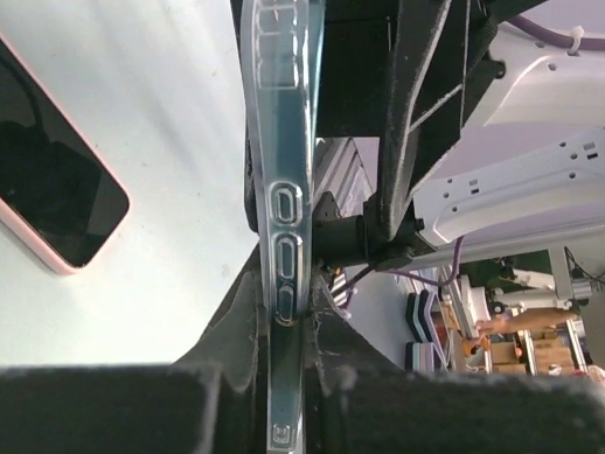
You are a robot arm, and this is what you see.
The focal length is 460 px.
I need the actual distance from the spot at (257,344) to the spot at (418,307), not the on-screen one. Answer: My estimate is 0.875 meters.
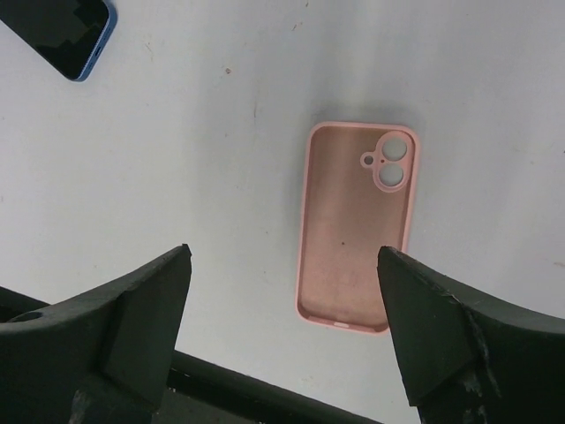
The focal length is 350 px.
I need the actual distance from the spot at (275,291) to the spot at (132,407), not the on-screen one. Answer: My estimate is 0.190 meters.
